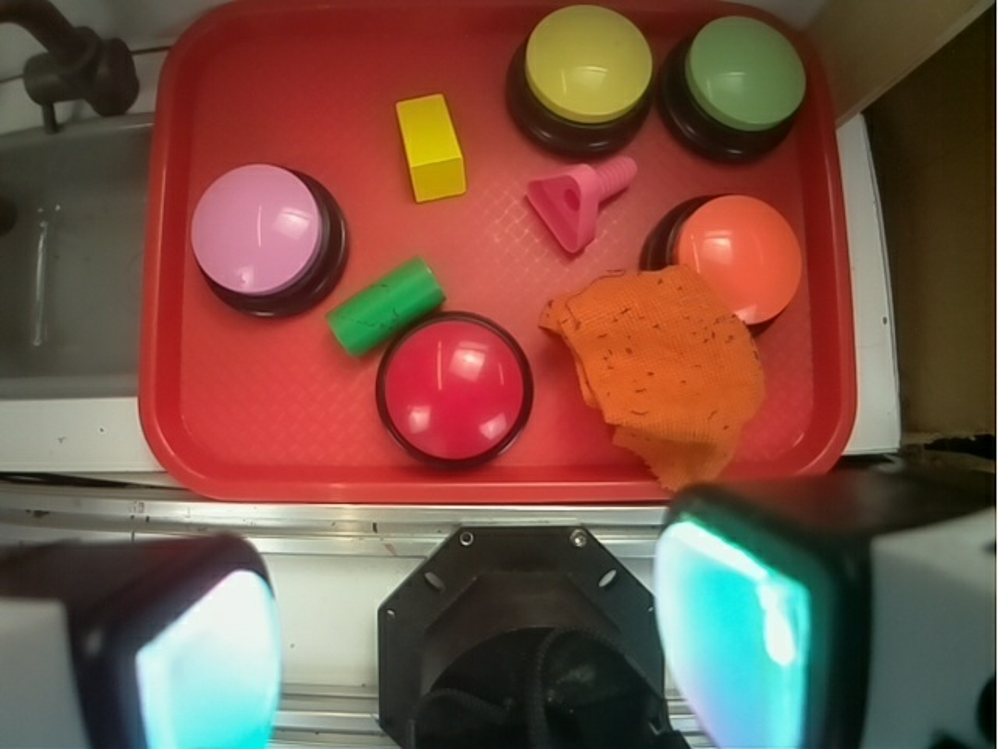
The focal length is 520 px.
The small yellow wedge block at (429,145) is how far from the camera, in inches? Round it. Approximately 11 in.
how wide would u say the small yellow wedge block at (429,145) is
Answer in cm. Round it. Probably around 3 cm.
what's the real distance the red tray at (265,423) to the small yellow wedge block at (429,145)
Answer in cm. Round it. The distance is about 19 cm.
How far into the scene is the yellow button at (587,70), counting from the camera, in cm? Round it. 27 cm.
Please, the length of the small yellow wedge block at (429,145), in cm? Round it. I'd put the small yellow wedge block at (429,145) at 6 cm.
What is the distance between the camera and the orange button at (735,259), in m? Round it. Roughly 0.27 m.
